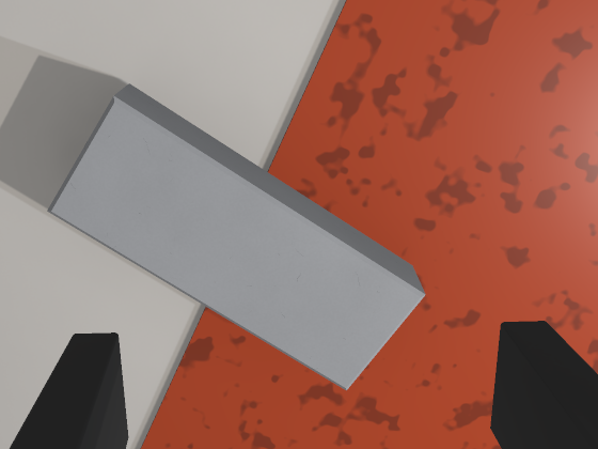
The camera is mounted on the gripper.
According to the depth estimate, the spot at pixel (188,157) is 22.0 centimetres from the camera.
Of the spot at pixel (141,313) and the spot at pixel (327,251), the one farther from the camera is the spot at pixel (141,313).
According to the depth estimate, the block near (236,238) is 22.9 centimetres from the camera.
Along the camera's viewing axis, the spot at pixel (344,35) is 23.6 centimetres out.
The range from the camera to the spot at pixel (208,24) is 23.5 centimetres.
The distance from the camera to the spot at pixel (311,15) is 23.6 centimetres.
